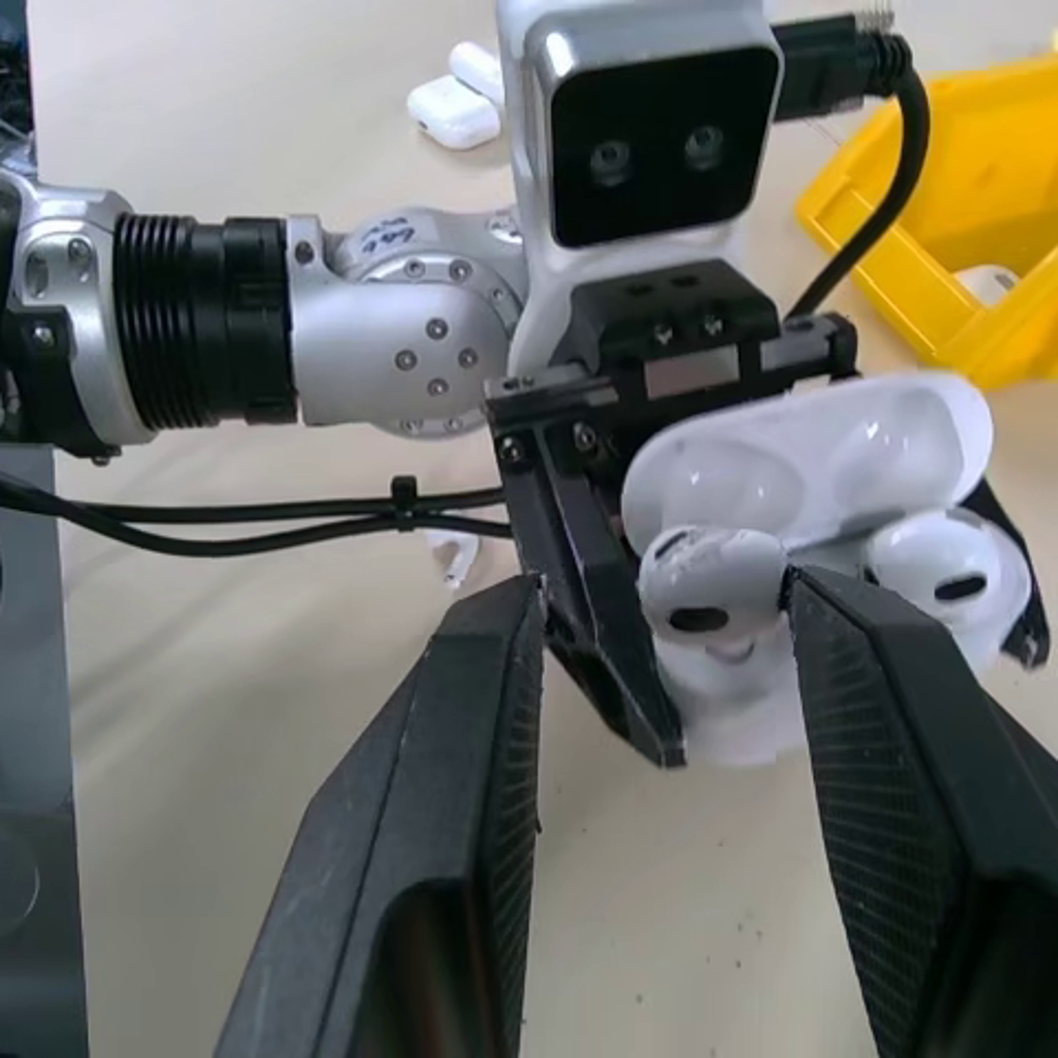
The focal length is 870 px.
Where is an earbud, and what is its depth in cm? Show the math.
Pixel: (710, 583)
Endpoints: (707, 644), (715, 530)
Apparent size = sqrt((715 - 707)**2 + (644 - 530)**2) = 114 px
Real size ~ 1.6 cm
Depth = focal length * real size / apparent size = 870 * 1.6 / 114 = 12.2 cm
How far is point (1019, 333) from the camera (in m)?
0.342
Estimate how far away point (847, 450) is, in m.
0.123
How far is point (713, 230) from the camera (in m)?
0.179
